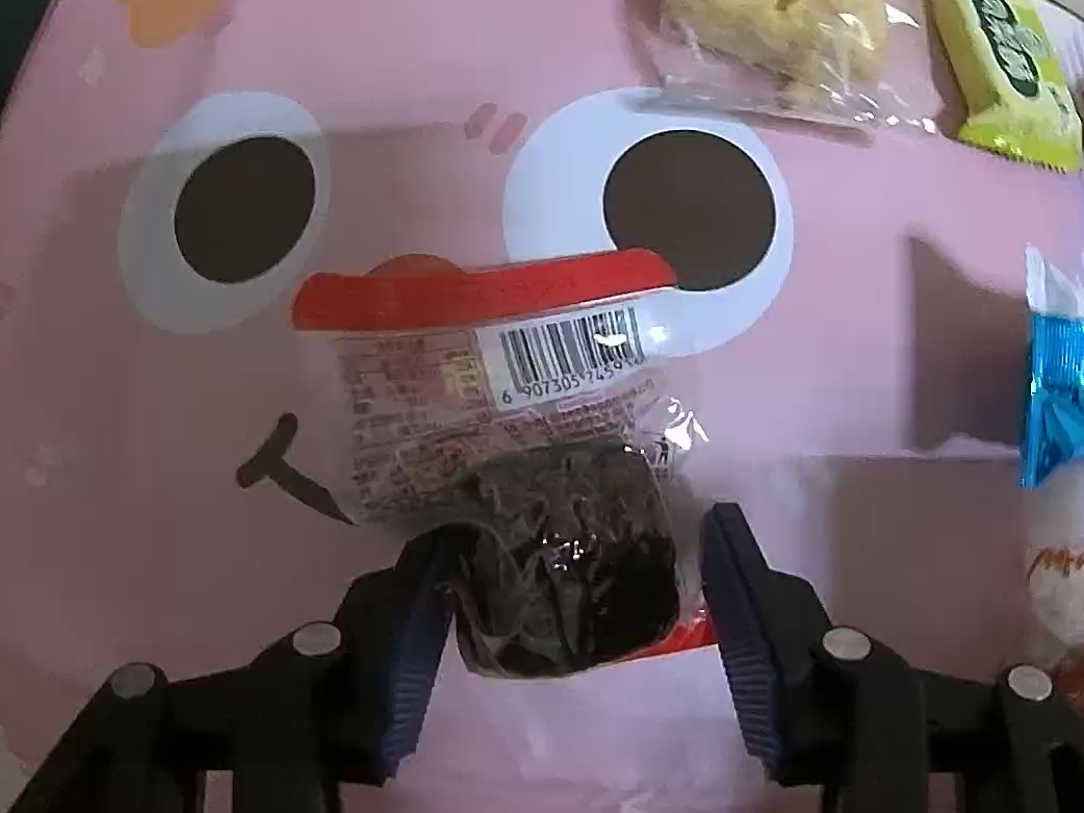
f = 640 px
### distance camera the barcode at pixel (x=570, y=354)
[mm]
Seen from the camera, the barcode at pixel (x=570, y=354) lies at a depth of 127 millimeters.

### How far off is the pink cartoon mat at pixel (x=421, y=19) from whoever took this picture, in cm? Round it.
Along the camera's viewing axis, the pink cartoon mat at pixel (x=421, y=19) is 15 centimeters out.

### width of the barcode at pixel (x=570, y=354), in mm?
Edge to edge, the barcode at pixel (x=570, y=354) spans 14 millimeters.

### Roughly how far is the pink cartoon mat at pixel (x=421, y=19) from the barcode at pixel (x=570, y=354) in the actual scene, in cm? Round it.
Taking depth into account, the pink cartoon mat at pixel (x=421, y=19) and the barcode at pixel (x=570, y=354) are 10 centimeters apart.

